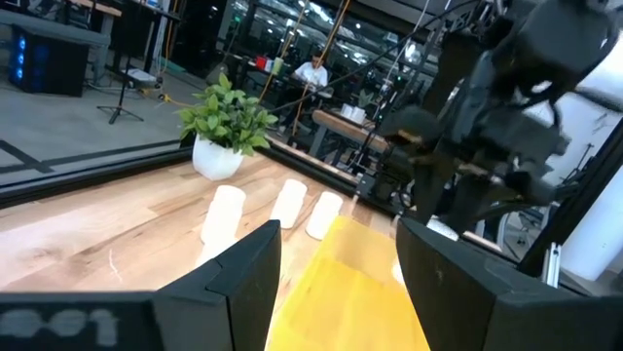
Is the plant at (228, 120) left or right of the gripper, and by how much?
Centering the tool tip on the plant at (228, 120) calls for a sideways translation of 0.150 metres left.
With 0.9 metres more along my pointing direction, would I still be short of the plant at (228, 120)?
no
